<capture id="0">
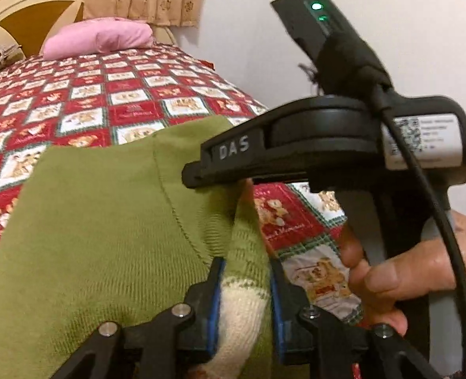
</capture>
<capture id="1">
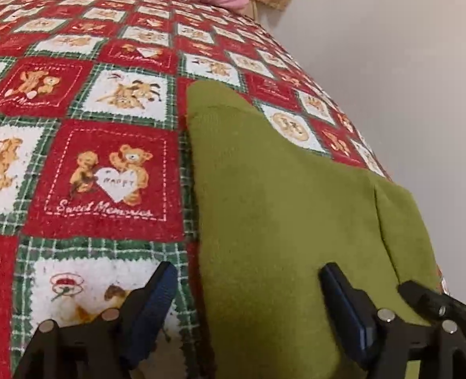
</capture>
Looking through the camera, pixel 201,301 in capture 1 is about 105 mm away.
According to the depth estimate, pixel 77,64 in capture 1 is 178 mm from the camera.
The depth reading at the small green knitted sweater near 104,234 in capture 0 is 135 mm.
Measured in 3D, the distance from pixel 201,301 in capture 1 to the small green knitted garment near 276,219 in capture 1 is 53 mm.
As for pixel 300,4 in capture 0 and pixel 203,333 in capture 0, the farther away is pixel 300,4 in capture 0.
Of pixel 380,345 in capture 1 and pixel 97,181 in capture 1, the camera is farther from pixel 97,181 in capture 1.
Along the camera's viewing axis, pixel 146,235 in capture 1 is 114 mm out.
